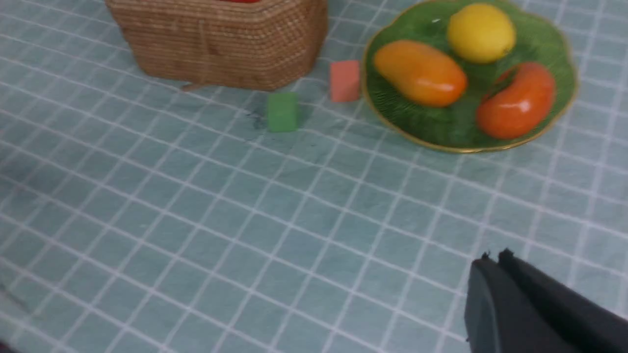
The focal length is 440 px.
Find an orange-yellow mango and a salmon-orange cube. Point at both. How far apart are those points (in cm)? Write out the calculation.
Orange-yellow mango: at (419, 73), depth: about 52.9 cm
Salmon-orange cube: at (345, 81), depth: about 56.4 cm
Offset across the image: about 8.7 cm
Depth offset = 56.4 - 52.9 = 3.5 cm
Straight-line distance = sqrt(offset across the image^2 + depth offset^2) = sqrt(8.7^2 + 3.5^2) = 9.4 cm
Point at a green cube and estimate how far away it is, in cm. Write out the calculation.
Pixel: (282, 112)
Edge pixels: (282, 93), (282, 131)
Apparent size = 131 - 93 = 38 px
True size: about 4.9 cm
Depth = focal length * true size / apparent size = 440 * 4.9 / 38 = 56.7 cm
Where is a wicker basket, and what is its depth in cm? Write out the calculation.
Pixel: (221, 43)
Edge pixels: (128, 45), (322, 45)
Apparent size = 322 - 128 = 194 px
True size: about 26.9 cm
Depth = focal length * true size / apparent size = 440 * 26.9 / 194 = 61.0 cm
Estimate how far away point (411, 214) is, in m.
0.500
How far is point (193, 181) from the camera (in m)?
0.561
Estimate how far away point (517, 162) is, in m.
0.518
